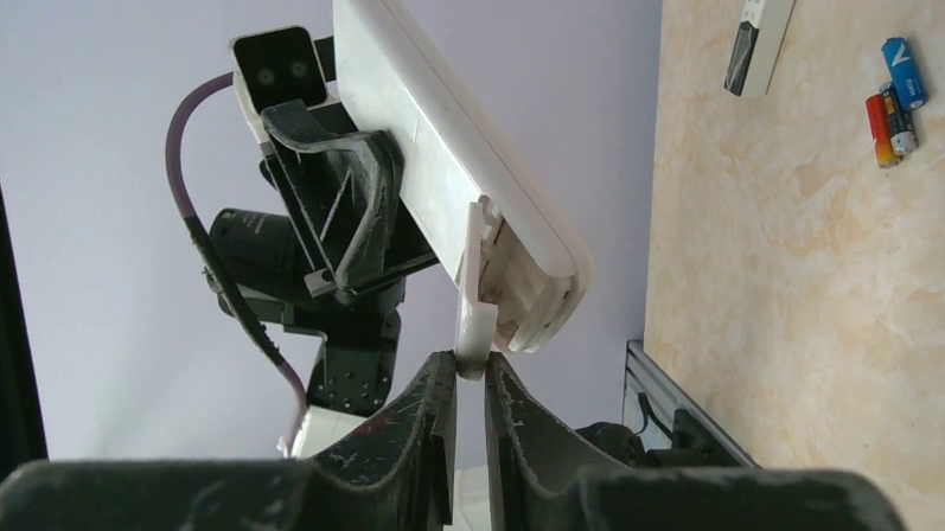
sideways offset of the blue battery at pixel x=895, y=50 from fingertips:
right: 0.234 m
TCP advance needed to reach the blue battery at pixel x=895, y=50:
0.201 m
